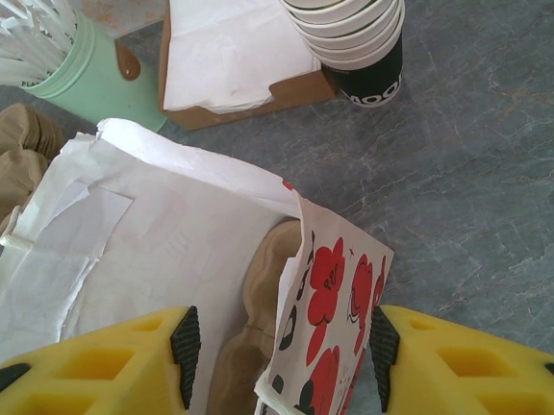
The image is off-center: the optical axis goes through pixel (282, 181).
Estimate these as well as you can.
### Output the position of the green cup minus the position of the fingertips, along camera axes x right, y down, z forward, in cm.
-20.8, -14.7, 33.2

